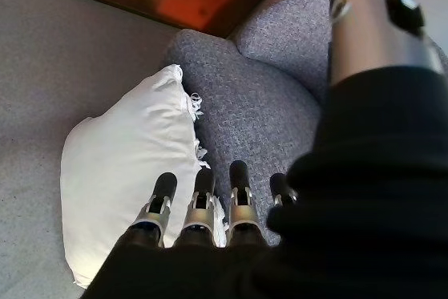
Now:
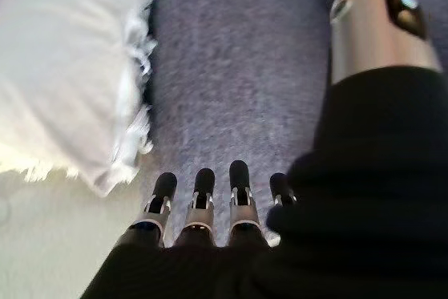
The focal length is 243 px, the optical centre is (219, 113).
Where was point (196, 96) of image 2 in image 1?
[253, 180]
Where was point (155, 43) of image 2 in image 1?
[207, 150]
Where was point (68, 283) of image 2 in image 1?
out of view
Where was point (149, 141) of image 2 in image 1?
[227, 221]
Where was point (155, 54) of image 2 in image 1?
[211, 158]
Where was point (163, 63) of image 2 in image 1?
[220, 164]
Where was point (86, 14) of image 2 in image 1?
[171, 151]
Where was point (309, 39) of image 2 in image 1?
[292, 106]
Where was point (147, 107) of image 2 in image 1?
[218, 198]
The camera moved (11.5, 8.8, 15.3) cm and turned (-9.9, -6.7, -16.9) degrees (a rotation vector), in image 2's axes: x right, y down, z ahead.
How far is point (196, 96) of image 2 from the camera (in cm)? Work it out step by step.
In image 1: (253, 180)
Lens distortion: small
Without the rotation = (253, 180) rotated by (9.9, 6.7, 16.9) degrees = (266, 149)
Disparity in x = 266 - 196 = 70 px
Pixels from centre = 266 - 219 = 47 px
Depth = (focal length × move right - pixels from centre × move ahead) / disparity = (243 × 11.5 - 47 × 15.3) / 70 = (2794.5 - 719.1) / 70 = 2075.4 / 70 = 29.6 cm
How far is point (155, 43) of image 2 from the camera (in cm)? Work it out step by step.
In image 1: (207, 150)
Lens distortion: small
Without the rotation = (207, 150) rotated by (9.9, 6.7, 16.9) degrees = (231, 107)
Disparity in x = 231 - 155 = 76 px
Pixels from centre = 231 - 219 = 12 px
Depth = (focal length × move right - pixels from centre × move ahead) / disparity = (243 × 11.5 - 12 × 15.3) / 76 = (2794.5 - 183.6) / 76 = 2610.9 / 76 = 34.4 cm
